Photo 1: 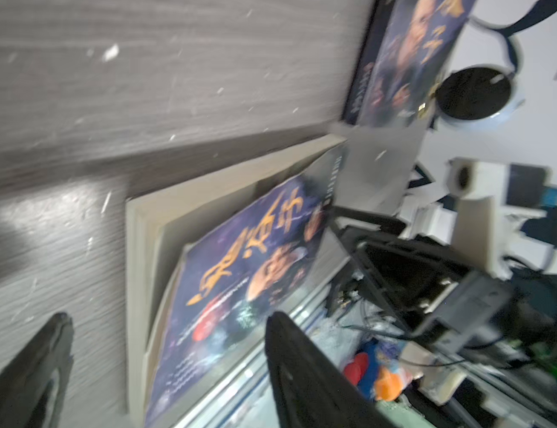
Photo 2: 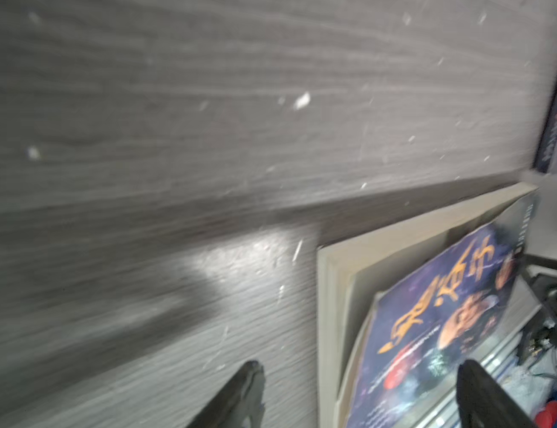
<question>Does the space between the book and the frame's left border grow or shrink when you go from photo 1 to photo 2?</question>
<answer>grow</answer>
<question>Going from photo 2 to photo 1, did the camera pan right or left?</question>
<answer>right</answer>
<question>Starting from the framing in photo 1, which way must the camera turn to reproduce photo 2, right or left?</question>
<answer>left</answer>
